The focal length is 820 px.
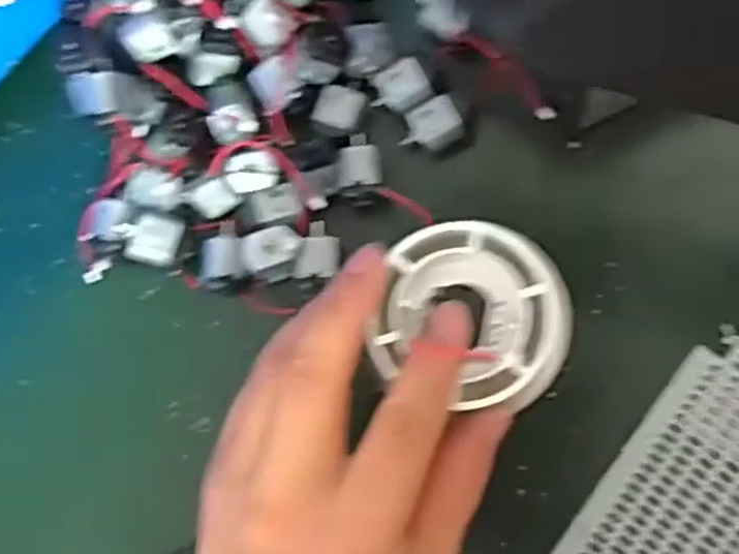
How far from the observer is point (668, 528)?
0.297 meters

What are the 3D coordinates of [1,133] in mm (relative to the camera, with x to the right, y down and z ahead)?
(-157, -61, 354)

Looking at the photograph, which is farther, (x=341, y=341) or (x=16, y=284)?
(x=16, y=284)

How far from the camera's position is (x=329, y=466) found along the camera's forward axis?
22.2 cm

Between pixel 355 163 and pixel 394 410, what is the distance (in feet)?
0.406

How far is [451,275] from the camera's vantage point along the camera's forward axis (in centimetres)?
24.8

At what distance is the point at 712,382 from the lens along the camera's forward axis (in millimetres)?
301

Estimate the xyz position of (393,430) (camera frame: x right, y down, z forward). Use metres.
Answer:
(0.006, 0.042, 0.221)

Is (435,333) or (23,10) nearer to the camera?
(435,333)

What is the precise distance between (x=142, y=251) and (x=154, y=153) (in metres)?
0.041

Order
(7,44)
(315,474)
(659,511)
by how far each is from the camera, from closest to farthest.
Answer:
(315,474)
(659,511)
(7,44)

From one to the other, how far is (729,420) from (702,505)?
0.033 meters

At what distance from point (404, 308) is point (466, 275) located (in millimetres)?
22

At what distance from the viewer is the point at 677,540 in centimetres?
29.6

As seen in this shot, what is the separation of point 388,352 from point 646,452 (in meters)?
0.124

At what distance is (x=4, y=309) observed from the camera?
0.352 meters

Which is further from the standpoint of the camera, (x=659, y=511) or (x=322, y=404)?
(x=659, y=511)

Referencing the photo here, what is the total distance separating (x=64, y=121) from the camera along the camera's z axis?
1.144ft

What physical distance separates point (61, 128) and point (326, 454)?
0.676 feet

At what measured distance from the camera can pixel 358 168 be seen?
315 millimetres

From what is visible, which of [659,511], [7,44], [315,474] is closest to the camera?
[315,474]

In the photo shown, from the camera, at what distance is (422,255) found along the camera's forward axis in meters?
0.242

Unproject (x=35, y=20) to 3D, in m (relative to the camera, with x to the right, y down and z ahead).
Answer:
(-0.134, -0.103, 0.332)
